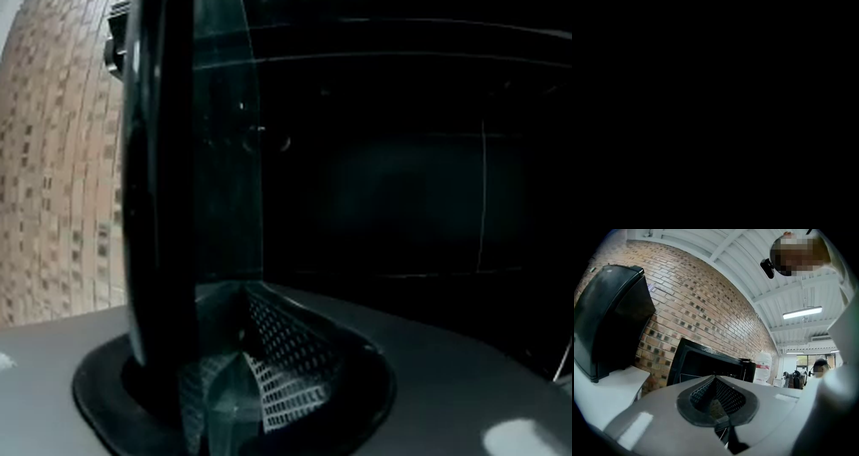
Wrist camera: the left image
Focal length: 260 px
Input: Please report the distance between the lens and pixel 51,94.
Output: 0.638m
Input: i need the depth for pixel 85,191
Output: 0.659m
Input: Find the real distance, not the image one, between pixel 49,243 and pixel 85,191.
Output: 0.277m
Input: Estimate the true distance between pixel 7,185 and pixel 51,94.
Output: 0.466m
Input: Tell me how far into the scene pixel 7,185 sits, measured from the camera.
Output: 0.707m
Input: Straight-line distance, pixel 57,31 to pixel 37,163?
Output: 0.610m
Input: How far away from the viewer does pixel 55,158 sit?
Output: 0.662m
